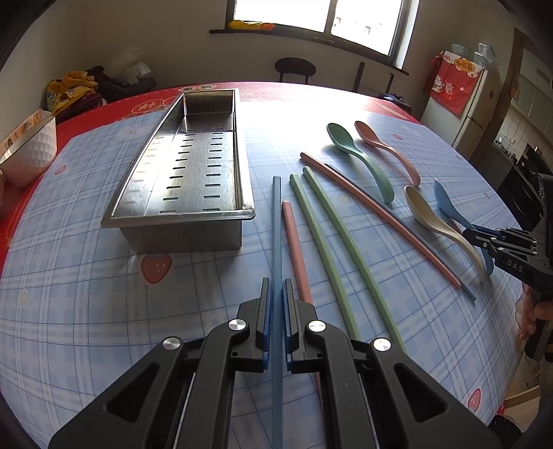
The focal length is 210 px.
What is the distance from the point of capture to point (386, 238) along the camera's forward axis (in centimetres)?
17.2

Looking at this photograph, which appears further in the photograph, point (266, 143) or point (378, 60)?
point (378, 60)

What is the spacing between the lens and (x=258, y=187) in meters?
0.19

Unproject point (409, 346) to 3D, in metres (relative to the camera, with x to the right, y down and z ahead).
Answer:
(0.094, 0.081, 0.111)

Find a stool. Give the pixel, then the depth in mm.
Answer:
(294,69), 982 mm

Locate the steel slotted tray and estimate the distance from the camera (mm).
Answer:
(176, 216), 108 mm

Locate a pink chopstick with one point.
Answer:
(294, 242)

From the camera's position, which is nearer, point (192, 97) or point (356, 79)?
point (192, 97)

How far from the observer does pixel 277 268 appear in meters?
0.14

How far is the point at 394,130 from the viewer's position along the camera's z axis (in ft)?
1.27

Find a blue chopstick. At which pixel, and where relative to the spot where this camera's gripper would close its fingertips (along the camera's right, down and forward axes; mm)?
[277, 221], offset (2, -41, 36)

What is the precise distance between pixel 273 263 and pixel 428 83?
7.228ft

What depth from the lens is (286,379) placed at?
9.6 cm

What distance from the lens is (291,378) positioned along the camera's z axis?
0.317 ft

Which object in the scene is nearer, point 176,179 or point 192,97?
point 176,179

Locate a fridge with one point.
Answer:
(467, 112)

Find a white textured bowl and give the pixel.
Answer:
(31,152)

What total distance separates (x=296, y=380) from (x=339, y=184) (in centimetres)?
18.1

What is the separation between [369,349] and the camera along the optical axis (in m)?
0.07

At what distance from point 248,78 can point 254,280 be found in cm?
128.9

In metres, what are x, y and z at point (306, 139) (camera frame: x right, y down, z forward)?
(0.043, -0.122, 0.268)

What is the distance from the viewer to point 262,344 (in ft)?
0.24

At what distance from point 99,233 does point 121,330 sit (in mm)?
89
